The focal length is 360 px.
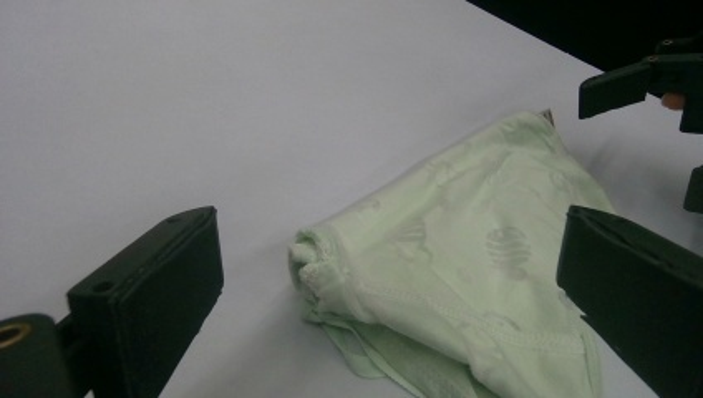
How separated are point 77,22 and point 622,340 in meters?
0.346

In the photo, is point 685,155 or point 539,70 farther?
point 539,70

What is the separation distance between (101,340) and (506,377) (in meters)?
0.138

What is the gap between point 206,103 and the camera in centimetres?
22.5

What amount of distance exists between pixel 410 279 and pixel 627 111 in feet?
1.134

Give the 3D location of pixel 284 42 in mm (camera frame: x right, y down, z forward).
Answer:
(-56, -131, 298)

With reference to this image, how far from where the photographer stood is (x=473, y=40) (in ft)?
1.292

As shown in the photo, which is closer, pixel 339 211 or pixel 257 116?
pixel 339 211

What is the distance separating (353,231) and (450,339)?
6.2 cm

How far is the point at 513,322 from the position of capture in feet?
0.542

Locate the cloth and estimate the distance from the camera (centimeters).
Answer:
(448, 274), 17.2 centimeters

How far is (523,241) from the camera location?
0.203 m

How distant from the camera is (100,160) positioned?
0.585ft

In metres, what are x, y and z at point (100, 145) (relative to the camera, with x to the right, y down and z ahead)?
(-0.130, -0.028, 0.185)

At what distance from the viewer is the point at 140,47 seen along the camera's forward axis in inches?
9.86

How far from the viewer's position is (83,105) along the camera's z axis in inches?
7.94

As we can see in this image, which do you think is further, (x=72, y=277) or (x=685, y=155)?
(x=685, y=155)

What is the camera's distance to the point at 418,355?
0.141 m
